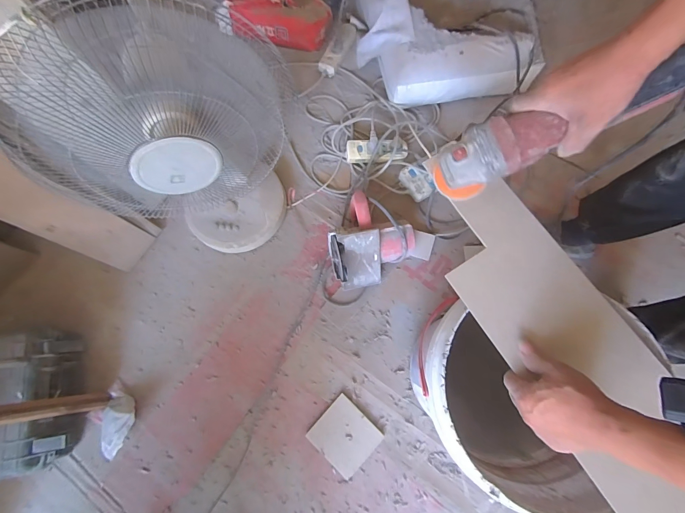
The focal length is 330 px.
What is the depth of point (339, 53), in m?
0.98
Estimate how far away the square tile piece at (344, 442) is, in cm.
74.4
